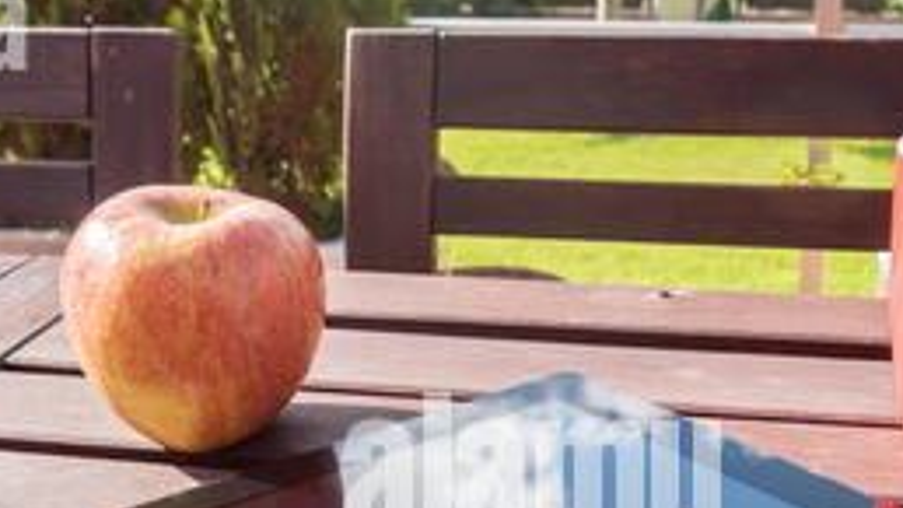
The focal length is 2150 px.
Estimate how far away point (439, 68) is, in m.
0.859
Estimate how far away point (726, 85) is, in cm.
85.9
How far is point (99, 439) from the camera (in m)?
0.610
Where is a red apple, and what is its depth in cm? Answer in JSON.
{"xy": [194, 310], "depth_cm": 57.8}
